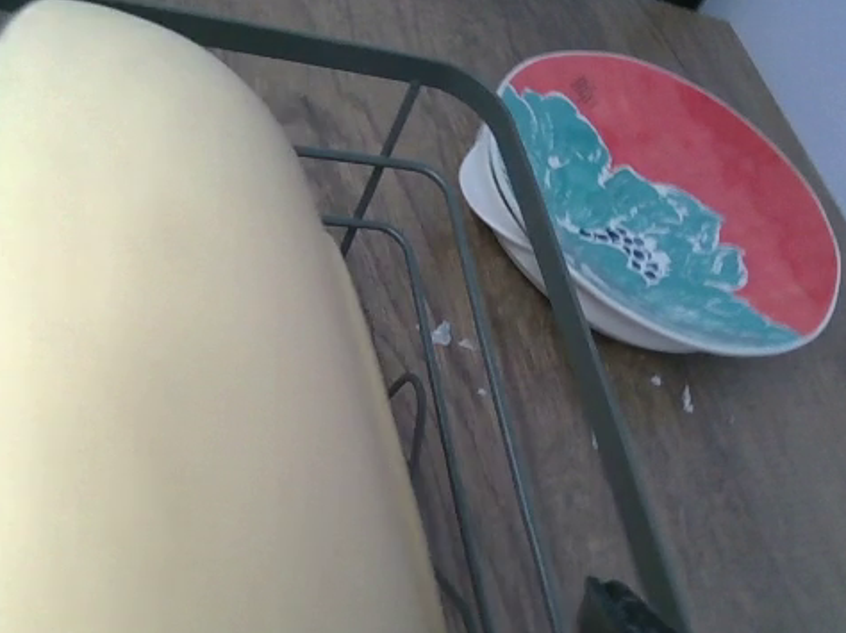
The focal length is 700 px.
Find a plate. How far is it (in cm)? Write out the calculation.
Location: (688, 220)
Opposite edges: (527, 63), (806, 341)
Size in pixels = sqrt((806 - 527)^2 + (341 - 63)^2) = 394 px
Actual size ≈ 21.3 cm
Distance from the camera = focal length * actual size / size in pixels = 700 * 21.3 / 394 = 37.8 cm
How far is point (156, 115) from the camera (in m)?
0.10
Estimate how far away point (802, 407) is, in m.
0.40
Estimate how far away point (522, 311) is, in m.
0.35
